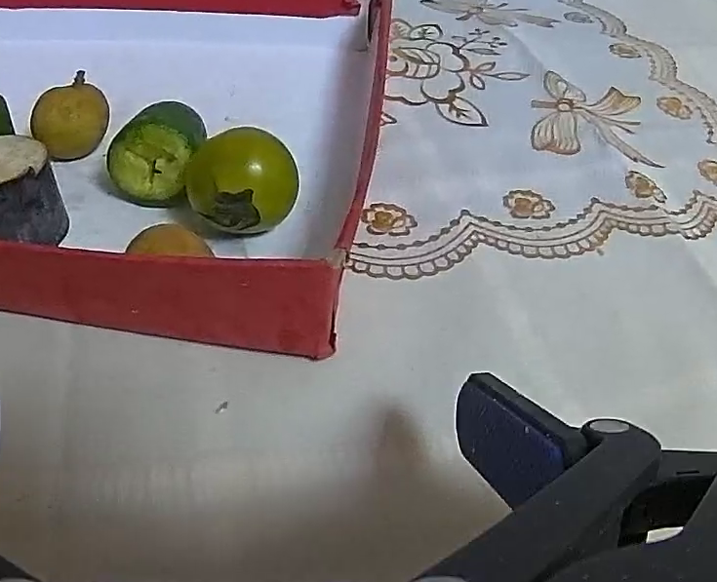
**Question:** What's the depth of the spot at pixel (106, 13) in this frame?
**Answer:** 0.319 m

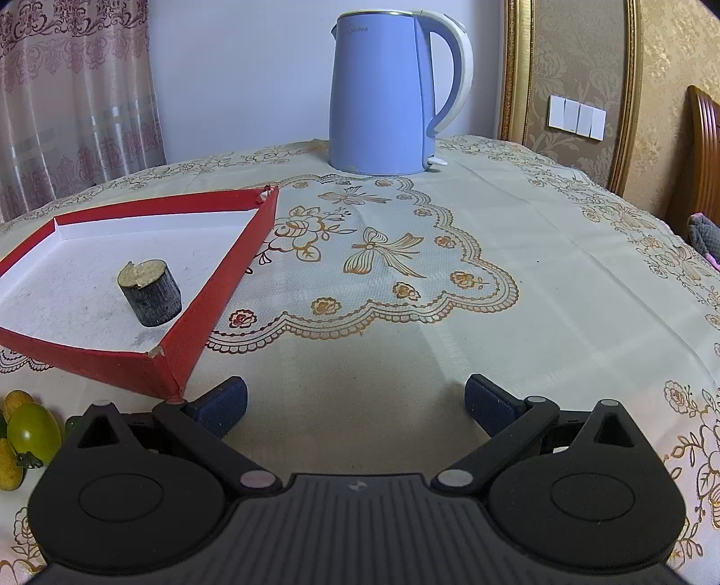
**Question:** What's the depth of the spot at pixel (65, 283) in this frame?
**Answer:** 0.228 m

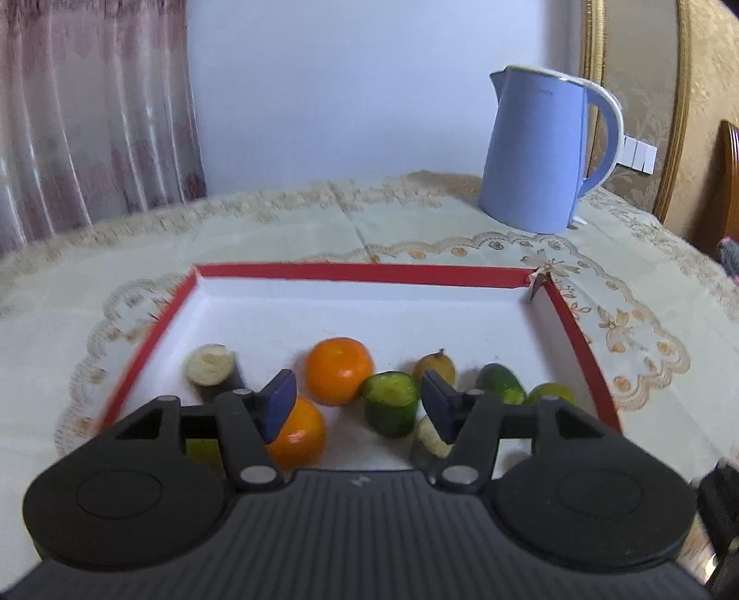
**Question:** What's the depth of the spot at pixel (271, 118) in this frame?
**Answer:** 0.973 m

